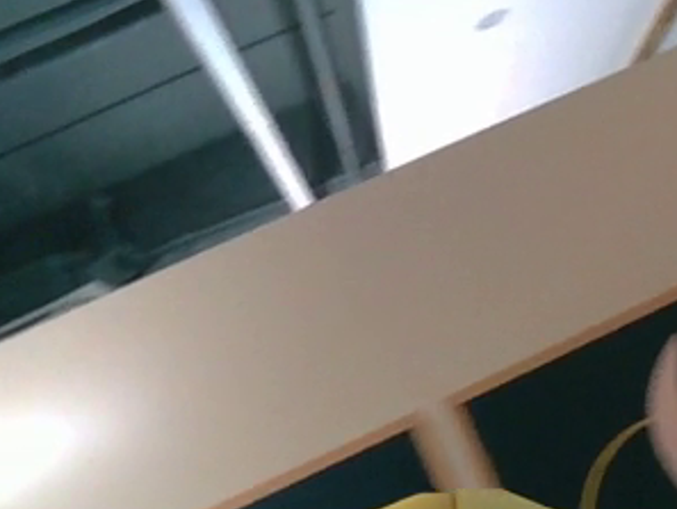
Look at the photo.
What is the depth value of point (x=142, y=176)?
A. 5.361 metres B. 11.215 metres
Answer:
A
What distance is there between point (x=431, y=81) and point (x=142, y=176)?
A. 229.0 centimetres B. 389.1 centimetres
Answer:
A
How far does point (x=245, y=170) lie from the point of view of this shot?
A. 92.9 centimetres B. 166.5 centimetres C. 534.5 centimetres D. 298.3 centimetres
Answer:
C
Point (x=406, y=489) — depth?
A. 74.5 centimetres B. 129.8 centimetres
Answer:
A
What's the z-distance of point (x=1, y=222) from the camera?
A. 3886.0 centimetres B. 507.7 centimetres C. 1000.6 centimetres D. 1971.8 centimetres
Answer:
B
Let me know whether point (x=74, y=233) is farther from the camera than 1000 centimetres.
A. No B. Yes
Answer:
A
